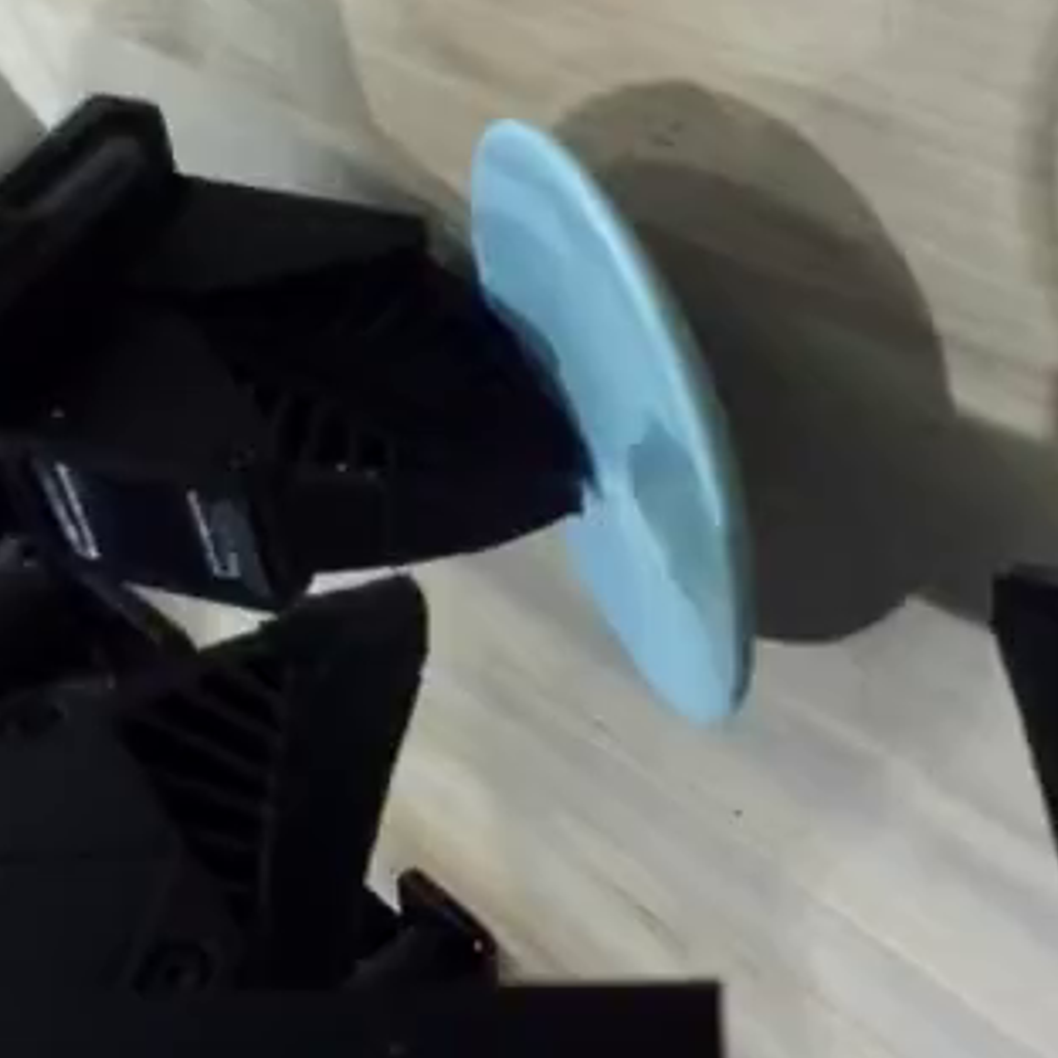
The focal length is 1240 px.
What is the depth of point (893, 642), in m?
0.240
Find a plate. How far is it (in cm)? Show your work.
Position in the image: (625, 439)
Edge pixels: (528, 126), (722, 716)
Size in the image = sqrt((722 - 528)^2 + (716 - 126)^2) = 621 px
True size ≈ 10.3 cm
Depth = focal length * true size / size in the image = 1240 * 10.3 / 621 = 20.6 cm
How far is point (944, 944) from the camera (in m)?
0.269
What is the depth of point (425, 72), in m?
0.259
